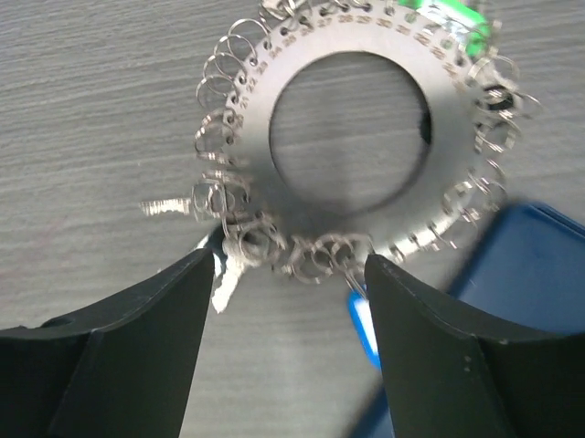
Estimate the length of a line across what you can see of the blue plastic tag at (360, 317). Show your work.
Real size ≈ 4.1 cm
Edges: (355, 291), (370, 361)
Size in the image = √((370 - 355)² + (361 - 291)²) = 72 px
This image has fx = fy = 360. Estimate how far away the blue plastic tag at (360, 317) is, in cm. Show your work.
Distance from the camera = focal length · real size / size in the image = 360 · 4.1 / 72 = 20.5 cm
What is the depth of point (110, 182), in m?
0.210
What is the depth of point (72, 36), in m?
0.208
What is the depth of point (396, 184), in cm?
19.5
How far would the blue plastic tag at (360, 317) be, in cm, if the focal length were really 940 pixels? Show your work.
Distance from the camera = focal length · real size / size in the image = 940 · 4.1 / 72 = 53.5 cm
